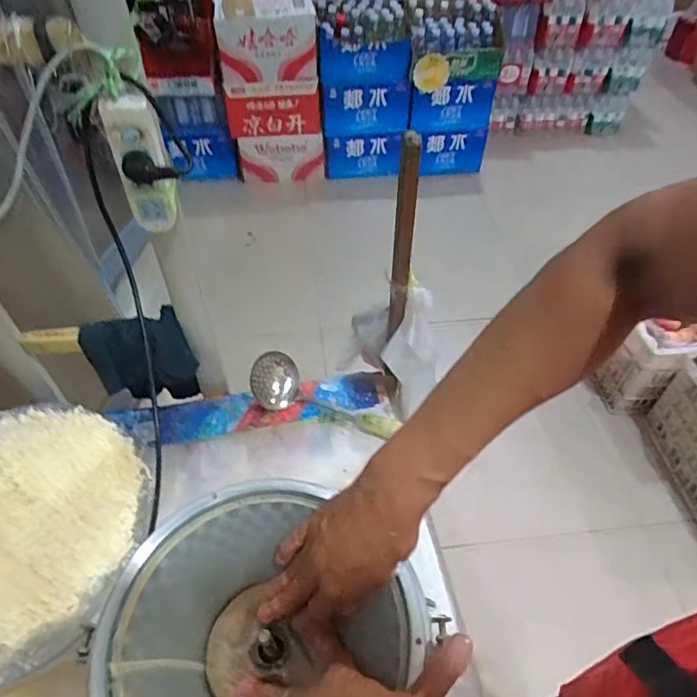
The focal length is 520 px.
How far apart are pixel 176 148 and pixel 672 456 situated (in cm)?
223.8

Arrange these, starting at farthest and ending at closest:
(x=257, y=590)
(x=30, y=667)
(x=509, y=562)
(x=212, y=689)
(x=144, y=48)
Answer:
(x=144, y=48), (x=509, y=562), (x=30, y=667), (x=257, y=590), (x=212, y=689)

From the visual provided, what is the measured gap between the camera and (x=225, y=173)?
2.332 metres

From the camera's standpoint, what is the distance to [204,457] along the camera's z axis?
94.2 centimetres

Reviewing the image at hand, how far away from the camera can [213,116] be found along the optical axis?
2233mm

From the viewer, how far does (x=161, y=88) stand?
2102 mm

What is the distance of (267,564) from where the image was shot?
0.461 meters

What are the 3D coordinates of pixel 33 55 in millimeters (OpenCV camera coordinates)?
(-338, -314, 558)

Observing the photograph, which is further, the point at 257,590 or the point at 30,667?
the point at 30,667

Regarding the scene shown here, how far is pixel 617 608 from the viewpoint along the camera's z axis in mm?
1312

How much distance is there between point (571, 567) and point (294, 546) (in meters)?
1.187

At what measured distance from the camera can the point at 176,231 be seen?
723mm

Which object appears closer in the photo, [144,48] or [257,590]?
[257,590]

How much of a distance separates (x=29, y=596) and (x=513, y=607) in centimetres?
106.5

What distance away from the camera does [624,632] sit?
4.186 ft

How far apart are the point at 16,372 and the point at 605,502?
1.439 metres

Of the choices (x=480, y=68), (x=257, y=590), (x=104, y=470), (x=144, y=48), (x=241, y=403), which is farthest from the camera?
(x=480, y=68)

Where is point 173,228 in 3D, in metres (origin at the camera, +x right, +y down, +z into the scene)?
(-0.241, -0.165, 0.717)

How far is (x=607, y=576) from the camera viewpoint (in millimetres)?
1350

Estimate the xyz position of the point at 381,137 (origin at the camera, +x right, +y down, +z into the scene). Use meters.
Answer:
(0.145, -0.942, 2.320)

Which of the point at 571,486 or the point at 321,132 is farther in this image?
the point at 321,132

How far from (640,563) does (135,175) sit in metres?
1.481

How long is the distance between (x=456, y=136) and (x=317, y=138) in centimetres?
66.6
